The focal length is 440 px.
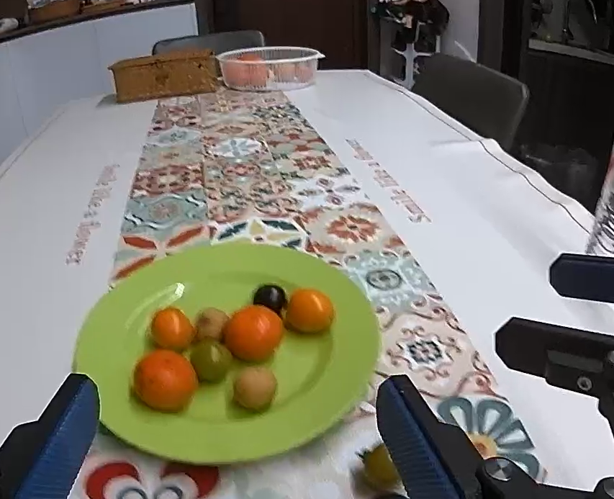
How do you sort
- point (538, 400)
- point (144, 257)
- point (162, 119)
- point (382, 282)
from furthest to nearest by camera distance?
point (162, 119) → point (144, 257) → point (382, 282) → point (538, 400)

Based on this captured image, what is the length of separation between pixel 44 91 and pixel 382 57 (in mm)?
1736

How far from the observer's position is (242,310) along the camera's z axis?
294 mm

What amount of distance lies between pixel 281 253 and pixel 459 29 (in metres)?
1.997

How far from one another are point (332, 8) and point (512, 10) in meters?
1.013

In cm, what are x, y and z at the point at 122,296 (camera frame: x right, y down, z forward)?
(-14.8, 3.8, 33.3)

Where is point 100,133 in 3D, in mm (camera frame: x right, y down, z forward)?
(-393, -229, 769)

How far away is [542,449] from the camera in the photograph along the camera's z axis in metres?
0.239

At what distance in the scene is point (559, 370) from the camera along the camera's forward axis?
0.114 m

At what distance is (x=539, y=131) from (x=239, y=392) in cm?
228.1

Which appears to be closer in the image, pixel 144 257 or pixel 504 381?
pixel 504 381

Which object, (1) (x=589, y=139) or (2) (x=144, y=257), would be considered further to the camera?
(1) (x=589, y=139)

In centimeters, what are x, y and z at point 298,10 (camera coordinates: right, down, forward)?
(-0.6, -131.4, 219.1)

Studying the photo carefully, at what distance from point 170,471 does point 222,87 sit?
975 mm

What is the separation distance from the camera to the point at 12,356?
0.294 metres

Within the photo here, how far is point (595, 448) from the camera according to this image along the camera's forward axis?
0.233 m

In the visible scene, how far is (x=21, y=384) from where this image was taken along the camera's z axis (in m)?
0.271

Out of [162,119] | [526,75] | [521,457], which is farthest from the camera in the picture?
[526,75]

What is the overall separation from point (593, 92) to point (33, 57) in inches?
111.58

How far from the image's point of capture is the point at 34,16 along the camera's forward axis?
5.144 feet

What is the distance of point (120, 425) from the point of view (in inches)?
9.07

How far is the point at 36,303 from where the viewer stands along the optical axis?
1.150 feet
